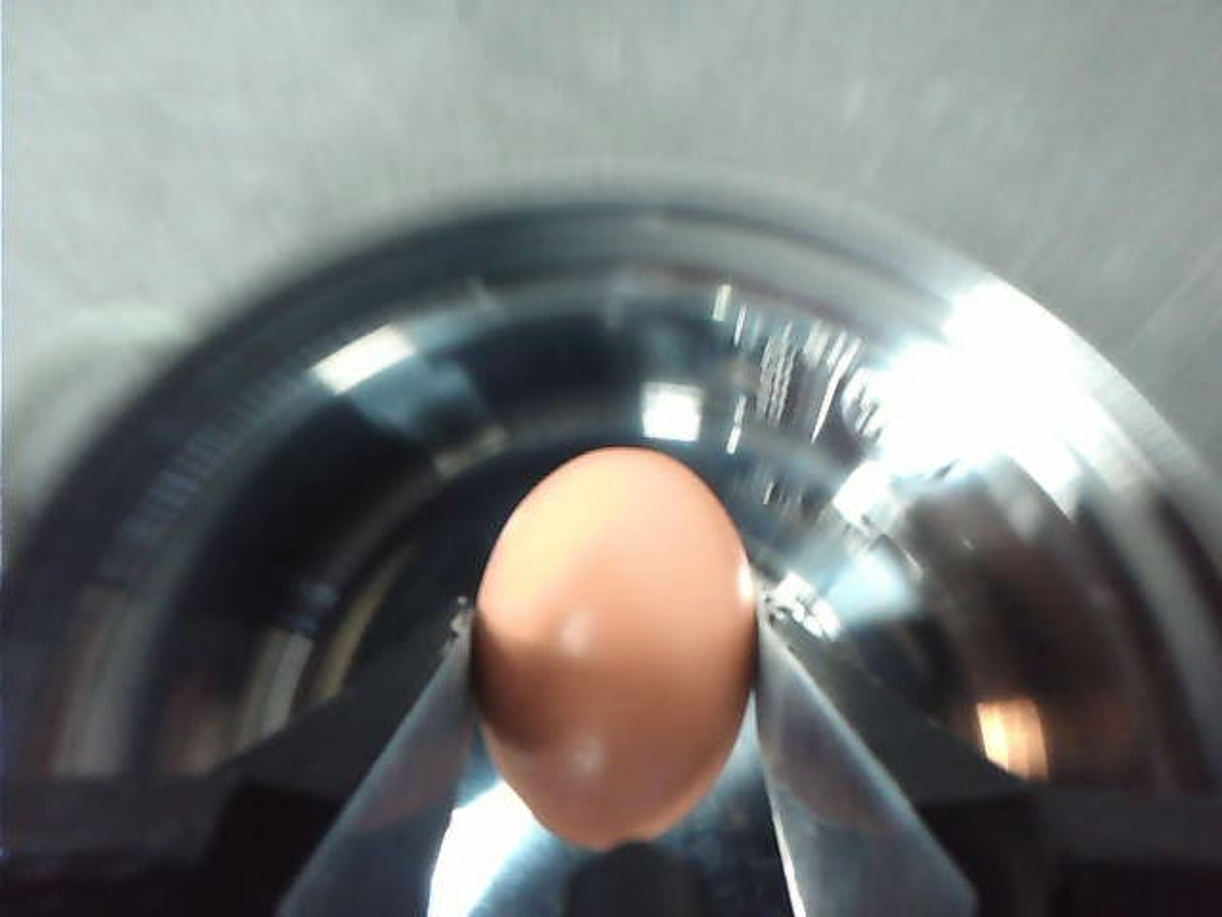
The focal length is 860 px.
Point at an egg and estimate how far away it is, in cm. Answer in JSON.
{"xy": [617, 591], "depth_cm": 11.3}
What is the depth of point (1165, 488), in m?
0.147
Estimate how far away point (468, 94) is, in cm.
35.4
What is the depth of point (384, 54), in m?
0.367
